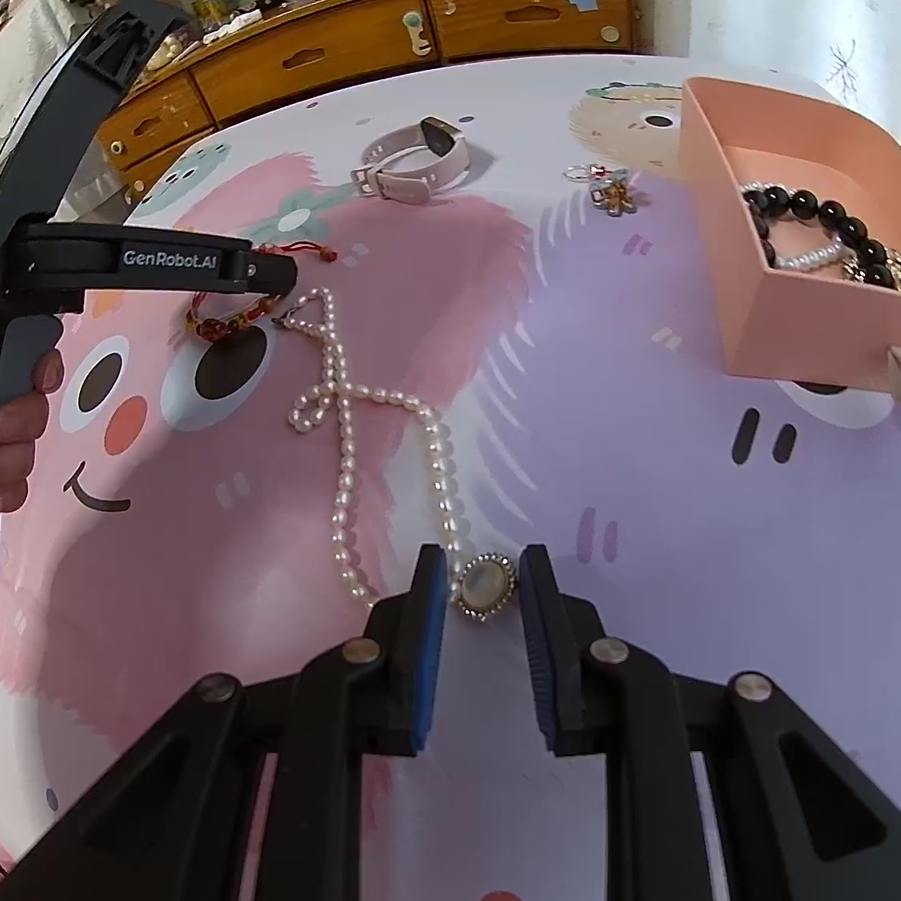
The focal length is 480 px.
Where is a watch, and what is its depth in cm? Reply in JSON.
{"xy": [442, 139], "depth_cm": 23.4}
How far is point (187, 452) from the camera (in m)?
0.176
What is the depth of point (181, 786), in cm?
4.3
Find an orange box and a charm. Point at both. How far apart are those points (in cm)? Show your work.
Orange box: at (795, 326), depth ~ 12.4 cm
Charm: at (486, 585), depth ~ 13.2 cm
Difference across the image ~ 12.3 cm
Depth difference = 13.2 - 12.4 = 0.8 cm
Straight-line distance = sqrt(difference across the image**2 + depth difference**2) = sqrt(12.3**2 + 0.8**2) = 12.3 cm
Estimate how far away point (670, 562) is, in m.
0.127
